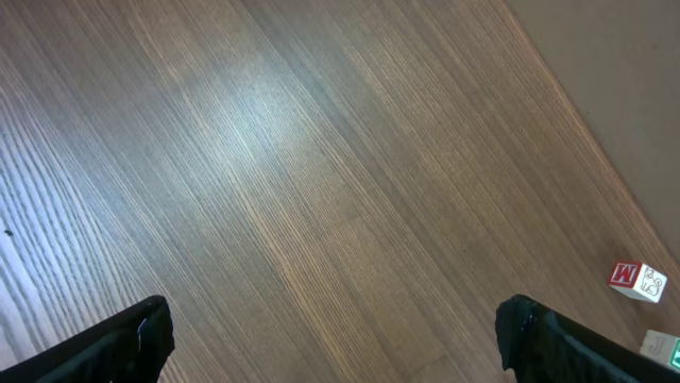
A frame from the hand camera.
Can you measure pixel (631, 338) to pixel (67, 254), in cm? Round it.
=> 58cm.
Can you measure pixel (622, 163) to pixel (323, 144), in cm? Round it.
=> 35cm.
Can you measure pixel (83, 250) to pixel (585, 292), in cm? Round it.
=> 51cm.
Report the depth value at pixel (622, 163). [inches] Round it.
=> 16in.
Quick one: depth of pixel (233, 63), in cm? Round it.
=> 36cm.
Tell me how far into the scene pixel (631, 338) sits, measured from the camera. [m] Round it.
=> 0.37m.
